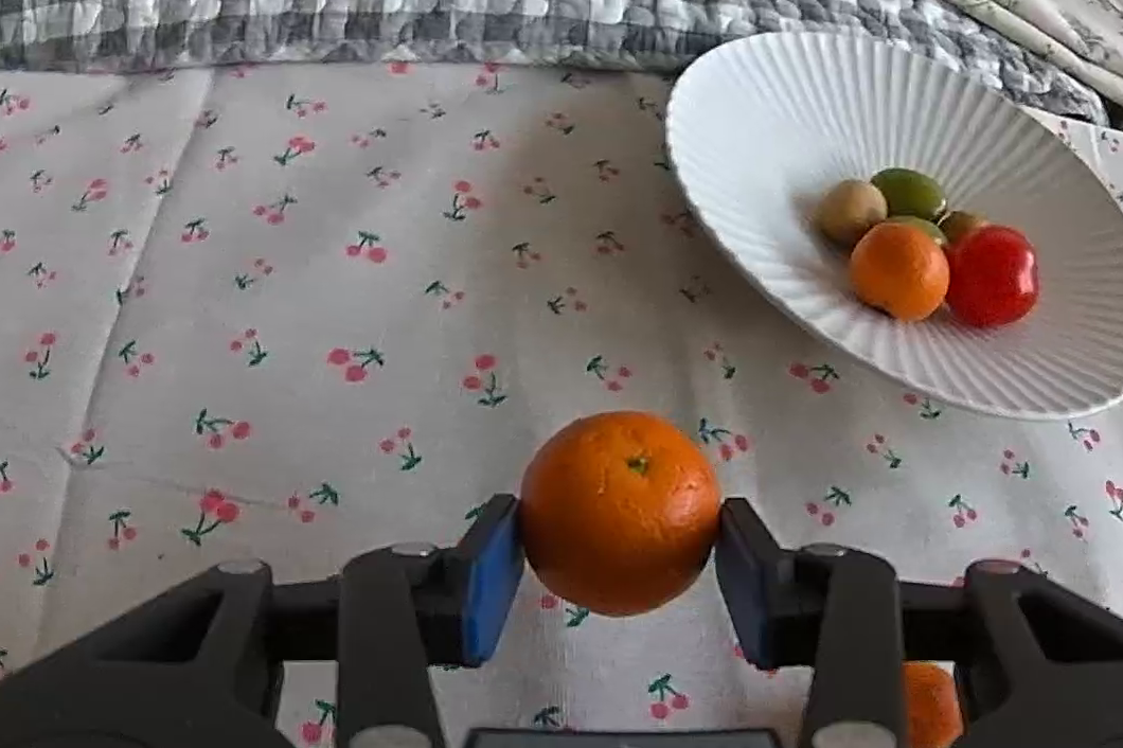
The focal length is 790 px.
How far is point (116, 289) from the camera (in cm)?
23.7
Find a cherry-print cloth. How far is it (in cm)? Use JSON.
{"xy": [110, 336], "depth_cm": 22.5}
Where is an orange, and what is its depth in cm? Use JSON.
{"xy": [617, 498], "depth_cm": 13.6}
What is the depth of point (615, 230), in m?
0.293
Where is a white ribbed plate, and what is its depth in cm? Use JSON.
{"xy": [776, 116], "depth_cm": 32.5}
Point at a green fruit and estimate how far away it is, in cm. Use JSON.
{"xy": [916, 197], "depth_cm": 30.2}
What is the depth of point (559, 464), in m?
0.142
